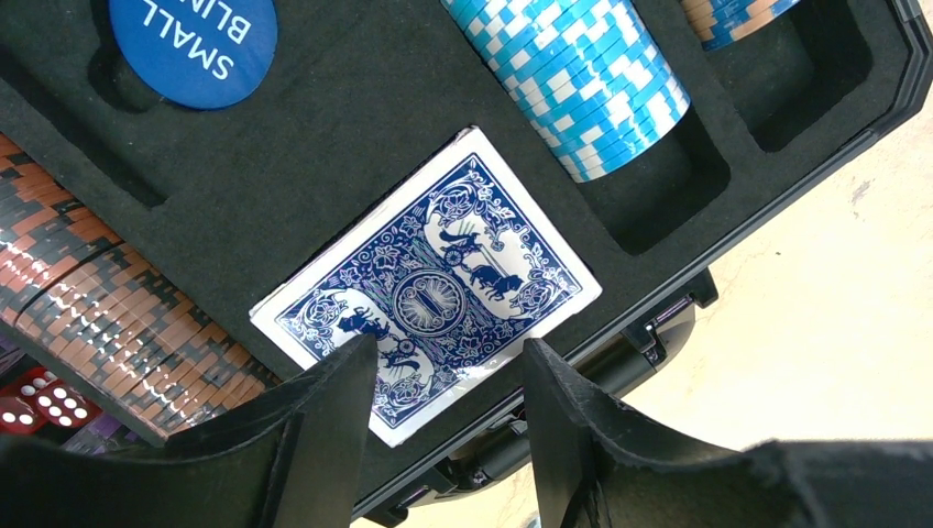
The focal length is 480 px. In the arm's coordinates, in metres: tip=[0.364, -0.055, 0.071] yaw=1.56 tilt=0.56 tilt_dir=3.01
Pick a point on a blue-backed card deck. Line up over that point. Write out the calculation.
Blue-backed card deck: pixel (454, 277)
Where the gripper would land: (448, 340)
Offset right in the image ≈ 0.002 m
Offset up in the image ≈ 0.021 m
Image right, in the arm's axes = (cos(yaw), sin(yaw)) = (cos(1.56), sin(1.56)) = (0.011, 1.000)
Image up, in the arm's axes = (-sin(yaw), cos(yaw)) = (-1.000, 0.011)
Move = offset right × image right + offset up × image up = 0.002 × (0.011, 1.000) + 0.021 × (-1.000, 0.011) = (-0.021, 0.002) m
Goal = tip + move = (0.364, -0.055) + (-0.021, 0.002) = (0.343, -0.053) m
Length of the move = √((-0.021)² + 0.002²) = 0.021 m
Lined up before moving (within 0.02 m)? 0.021 ≥ 0.02, so no
